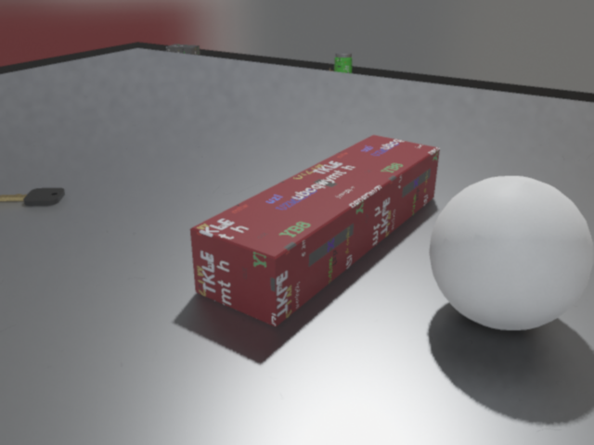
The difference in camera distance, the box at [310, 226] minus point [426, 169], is -9.5 cm.
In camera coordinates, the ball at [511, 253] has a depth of 21.9 cm.
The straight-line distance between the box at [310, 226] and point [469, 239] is 7.3 cm.
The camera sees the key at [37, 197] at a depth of 37.7 cm.
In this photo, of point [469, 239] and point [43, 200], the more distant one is point [43, 200].
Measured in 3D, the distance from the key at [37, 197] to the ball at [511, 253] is 30.0 cm.
